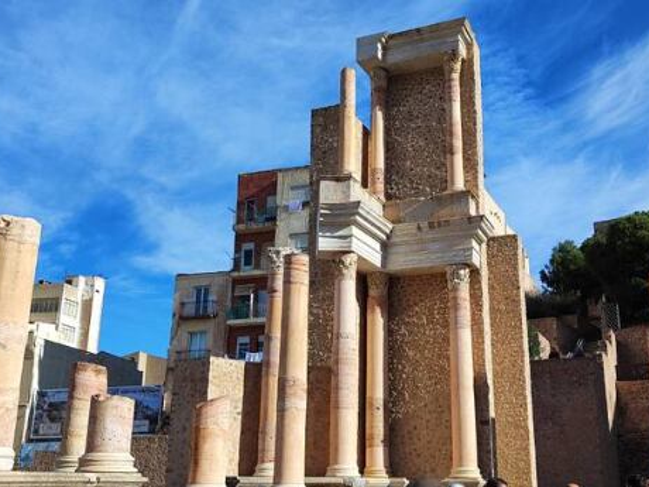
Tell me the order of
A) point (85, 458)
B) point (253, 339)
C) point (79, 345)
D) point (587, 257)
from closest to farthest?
point (85, 458) → point (253, 339) → point (587, 257) → point (79, 345)

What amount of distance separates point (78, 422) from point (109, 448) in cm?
381

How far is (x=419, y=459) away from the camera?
15.3 metres

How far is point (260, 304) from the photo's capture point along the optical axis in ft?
113

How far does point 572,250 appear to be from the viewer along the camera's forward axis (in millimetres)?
45226

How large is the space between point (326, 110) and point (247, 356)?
1633 centimetres

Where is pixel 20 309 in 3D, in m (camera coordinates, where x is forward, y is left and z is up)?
(10.33, 3.84, -0.84)

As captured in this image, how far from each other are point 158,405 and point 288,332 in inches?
735

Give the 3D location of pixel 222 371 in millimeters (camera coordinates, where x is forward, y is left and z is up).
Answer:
(23971, 3034, -3828)

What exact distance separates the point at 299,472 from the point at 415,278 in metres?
5.05

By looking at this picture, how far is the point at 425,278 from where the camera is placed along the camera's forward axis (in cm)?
1628

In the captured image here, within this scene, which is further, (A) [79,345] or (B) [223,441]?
(A) [79,345]

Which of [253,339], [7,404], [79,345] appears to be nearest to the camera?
[7,404]

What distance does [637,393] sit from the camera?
25.5 meters

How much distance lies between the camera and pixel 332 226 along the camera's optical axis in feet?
49.3

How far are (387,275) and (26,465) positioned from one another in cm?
2164

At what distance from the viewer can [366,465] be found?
14949 mm

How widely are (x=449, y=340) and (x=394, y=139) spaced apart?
4833 millimetres

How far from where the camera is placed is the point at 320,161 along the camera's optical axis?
61.9 feet

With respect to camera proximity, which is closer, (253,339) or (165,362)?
(253,339)

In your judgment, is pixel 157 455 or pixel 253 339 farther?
pixel 253 339

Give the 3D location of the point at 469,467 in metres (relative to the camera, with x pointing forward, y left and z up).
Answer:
(14.03, -2.58, -3.99)

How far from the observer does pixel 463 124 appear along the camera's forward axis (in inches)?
686
